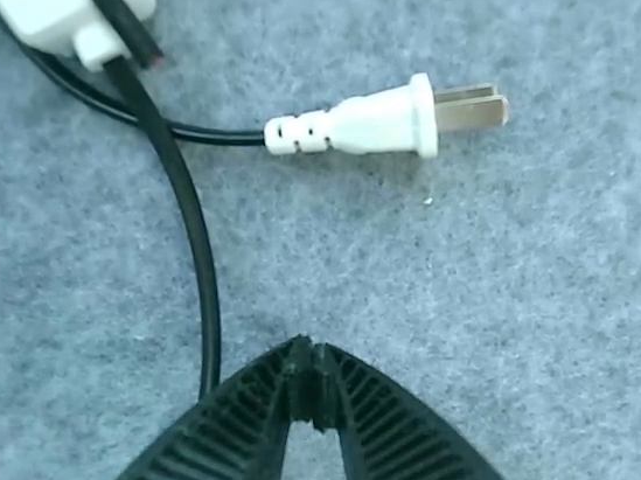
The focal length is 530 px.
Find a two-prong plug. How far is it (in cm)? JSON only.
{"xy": [385, 120], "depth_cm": 11.7}
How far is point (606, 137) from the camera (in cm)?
13.7
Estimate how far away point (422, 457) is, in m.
0.09
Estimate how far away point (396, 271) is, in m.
0.14
